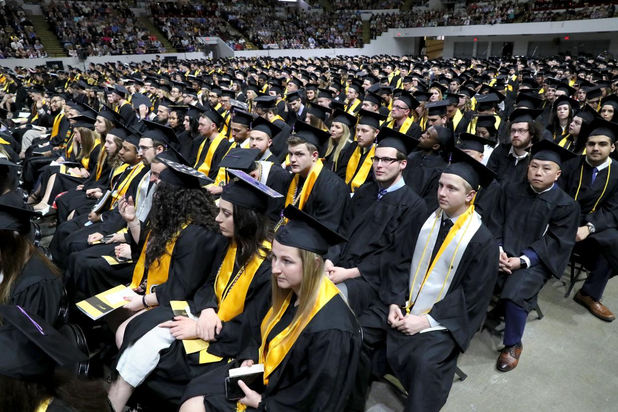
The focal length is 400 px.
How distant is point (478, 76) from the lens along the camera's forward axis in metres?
12.2

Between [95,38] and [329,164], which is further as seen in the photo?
[95,38]

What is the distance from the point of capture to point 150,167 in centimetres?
447

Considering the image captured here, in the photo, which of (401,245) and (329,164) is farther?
(329,164)

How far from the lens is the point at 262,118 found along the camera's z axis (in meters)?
5.14

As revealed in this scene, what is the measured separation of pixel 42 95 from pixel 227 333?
34.7ft

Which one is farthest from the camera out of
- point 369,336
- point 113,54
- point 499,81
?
point 113,54

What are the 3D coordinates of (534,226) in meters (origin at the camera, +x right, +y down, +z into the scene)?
(1.96, 0.18, 3.47)

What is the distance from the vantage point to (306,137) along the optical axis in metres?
4.33

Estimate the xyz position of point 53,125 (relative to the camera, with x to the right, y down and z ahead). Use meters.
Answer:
(-5.31, -1.67, 8.29)

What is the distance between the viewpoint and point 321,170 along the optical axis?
4.09 meters

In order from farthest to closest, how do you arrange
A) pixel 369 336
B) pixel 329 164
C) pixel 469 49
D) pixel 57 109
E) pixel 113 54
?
pixel 469 49
pixel 113 54
pixel 57 109
pixel 329 164
pixel 369 336

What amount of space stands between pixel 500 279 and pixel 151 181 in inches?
133

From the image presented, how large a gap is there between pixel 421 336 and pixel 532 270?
53.0 inches

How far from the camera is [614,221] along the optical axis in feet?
12.5

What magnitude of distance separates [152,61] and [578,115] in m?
20.8

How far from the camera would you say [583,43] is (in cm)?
2680

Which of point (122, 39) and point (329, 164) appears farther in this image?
point (122, 39)

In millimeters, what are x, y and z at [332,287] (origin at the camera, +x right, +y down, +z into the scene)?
(119, 420, 2057)

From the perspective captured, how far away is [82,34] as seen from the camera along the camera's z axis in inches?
948

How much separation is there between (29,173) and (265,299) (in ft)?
21.2

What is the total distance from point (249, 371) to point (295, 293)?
0.47m

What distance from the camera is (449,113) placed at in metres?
7.21
